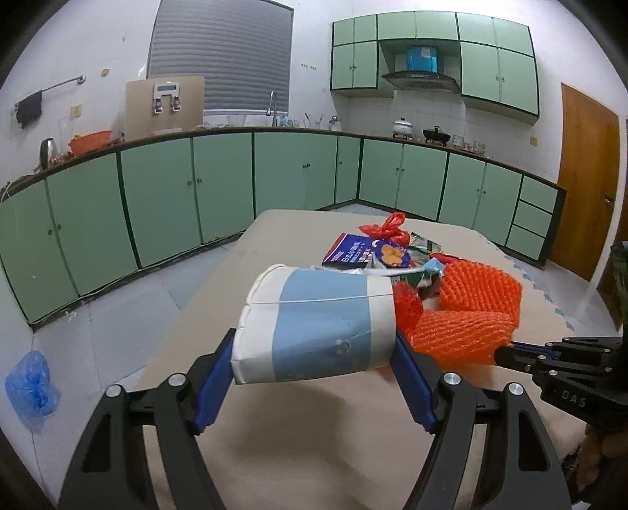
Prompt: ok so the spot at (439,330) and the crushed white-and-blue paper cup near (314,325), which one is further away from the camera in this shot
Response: spot at (439,330)

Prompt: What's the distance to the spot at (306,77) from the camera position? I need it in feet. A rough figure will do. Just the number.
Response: 6

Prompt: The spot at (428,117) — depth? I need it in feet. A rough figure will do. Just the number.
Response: 7

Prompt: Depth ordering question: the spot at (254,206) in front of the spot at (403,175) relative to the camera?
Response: Yes

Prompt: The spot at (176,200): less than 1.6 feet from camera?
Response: No

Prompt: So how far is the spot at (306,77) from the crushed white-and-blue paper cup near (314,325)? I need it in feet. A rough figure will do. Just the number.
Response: 9

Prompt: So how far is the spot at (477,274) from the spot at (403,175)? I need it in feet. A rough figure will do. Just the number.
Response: 7

